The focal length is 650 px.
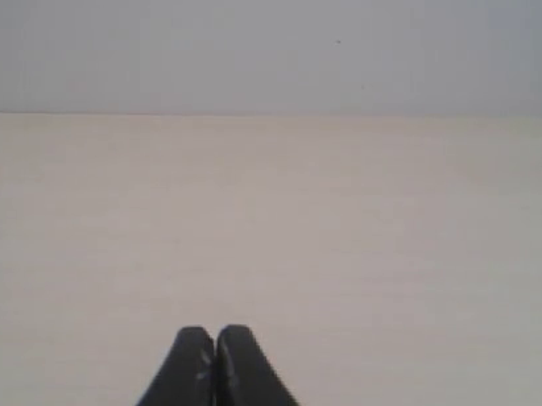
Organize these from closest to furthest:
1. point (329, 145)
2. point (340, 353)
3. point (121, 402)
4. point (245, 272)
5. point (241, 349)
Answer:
point (241, 349) < point (121, 402) < point (340, 353) < point (245, 272) < point (329, 145)

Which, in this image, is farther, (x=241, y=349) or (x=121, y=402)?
(x=121, y=402)

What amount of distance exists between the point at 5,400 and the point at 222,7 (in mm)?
406

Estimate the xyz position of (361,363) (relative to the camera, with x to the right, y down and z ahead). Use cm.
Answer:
(5.3, 9.4, 39.3)

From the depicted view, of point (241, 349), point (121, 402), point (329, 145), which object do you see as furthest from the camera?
point (329, 145)

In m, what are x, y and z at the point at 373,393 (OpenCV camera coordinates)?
(0.057, 0.107, 0.374)

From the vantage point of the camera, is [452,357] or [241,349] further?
[452,357]

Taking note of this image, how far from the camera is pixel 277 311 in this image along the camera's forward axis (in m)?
0.426

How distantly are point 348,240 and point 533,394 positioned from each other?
0.166 meters

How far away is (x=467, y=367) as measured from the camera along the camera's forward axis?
0.396 meters

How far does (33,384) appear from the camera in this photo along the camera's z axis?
0.362m

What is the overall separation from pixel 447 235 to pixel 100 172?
299 millimetres

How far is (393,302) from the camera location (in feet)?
1.445

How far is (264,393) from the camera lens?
9.2 centimetres

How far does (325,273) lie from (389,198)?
12.1cm

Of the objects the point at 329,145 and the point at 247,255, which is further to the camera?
the point at 329,145

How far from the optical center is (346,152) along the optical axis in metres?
0.623

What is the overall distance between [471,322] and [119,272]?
0.774 ft

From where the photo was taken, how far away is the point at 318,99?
0.672 meters

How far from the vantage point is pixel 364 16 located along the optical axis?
616mm

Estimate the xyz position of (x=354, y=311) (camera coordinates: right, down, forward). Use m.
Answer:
(0.053, 0.071, 0.431)

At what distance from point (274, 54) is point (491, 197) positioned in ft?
0.789

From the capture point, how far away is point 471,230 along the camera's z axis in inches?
20.45
